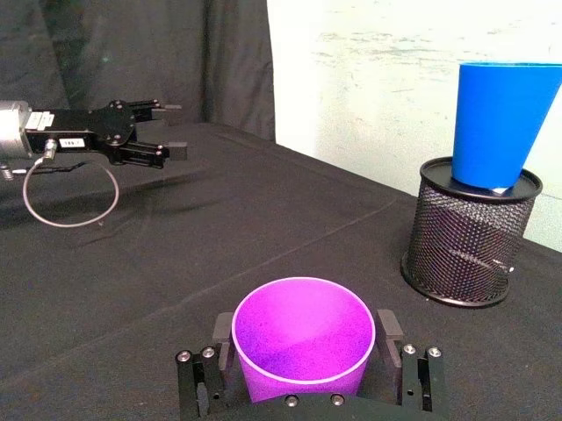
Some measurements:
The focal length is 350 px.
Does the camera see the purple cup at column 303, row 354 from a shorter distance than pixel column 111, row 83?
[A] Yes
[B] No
A
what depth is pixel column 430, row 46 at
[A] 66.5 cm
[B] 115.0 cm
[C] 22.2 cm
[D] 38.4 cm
A
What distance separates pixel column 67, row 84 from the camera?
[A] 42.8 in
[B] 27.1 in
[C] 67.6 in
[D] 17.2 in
B
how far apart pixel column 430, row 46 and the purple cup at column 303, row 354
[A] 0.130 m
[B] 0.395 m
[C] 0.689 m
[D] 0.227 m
C
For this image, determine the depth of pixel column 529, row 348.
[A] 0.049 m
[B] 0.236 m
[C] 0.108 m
B
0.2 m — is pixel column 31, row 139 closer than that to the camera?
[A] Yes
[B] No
B
